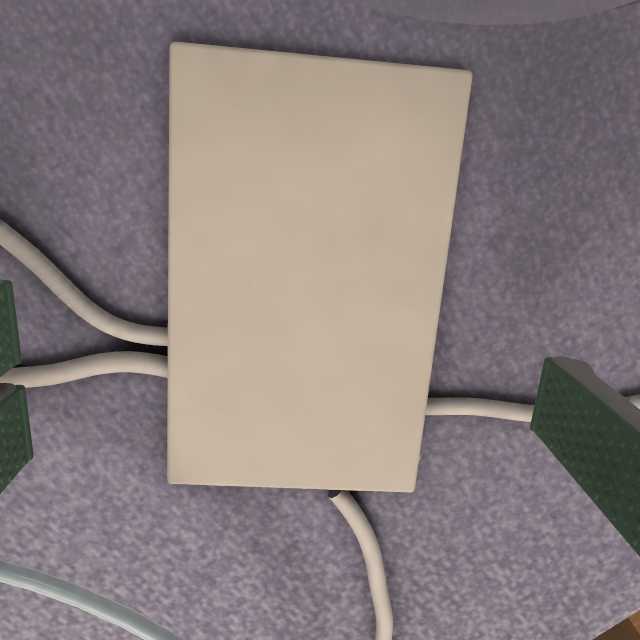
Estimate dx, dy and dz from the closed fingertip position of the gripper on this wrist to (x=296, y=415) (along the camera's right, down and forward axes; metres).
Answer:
(0.001, 0.016, 0.034)

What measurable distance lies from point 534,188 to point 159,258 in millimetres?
139

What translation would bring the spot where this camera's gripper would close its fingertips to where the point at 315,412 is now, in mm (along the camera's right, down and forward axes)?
(9, 15, 34)

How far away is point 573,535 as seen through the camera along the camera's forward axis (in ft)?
0.815

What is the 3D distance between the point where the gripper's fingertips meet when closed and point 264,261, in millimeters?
46

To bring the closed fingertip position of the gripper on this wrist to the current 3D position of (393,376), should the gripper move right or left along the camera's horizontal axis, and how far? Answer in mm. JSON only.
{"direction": "right", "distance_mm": 38}

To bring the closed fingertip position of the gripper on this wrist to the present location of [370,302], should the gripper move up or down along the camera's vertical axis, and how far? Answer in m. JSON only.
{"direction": "up", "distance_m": 0.027}

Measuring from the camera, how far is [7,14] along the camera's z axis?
172mm

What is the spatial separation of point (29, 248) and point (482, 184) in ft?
0.533

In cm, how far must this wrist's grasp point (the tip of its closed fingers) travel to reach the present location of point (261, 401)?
3.6

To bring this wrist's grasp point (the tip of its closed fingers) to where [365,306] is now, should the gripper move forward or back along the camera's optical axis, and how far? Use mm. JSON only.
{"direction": "forward", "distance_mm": 24}

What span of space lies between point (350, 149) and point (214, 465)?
0.423 feet

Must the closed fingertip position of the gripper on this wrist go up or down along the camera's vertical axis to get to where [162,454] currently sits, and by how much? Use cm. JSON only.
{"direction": "down", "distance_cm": 3.6}

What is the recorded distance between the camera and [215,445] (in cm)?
21.0

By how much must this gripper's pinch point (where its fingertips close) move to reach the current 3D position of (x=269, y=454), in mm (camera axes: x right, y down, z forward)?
(-9, 32, 38)

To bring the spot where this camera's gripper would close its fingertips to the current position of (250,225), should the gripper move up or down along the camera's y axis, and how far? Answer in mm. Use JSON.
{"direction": "up", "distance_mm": 53}

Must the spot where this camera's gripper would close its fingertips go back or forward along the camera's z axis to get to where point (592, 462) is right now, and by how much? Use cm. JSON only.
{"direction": "back", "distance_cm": 2.8}

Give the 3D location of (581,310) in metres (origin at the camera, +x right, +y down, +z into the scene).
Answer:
(0.103, -0.004, 0.213)

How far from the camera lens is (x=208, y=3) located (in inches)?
6.82

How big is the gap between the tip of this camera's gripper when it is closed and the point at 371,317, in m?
0.044
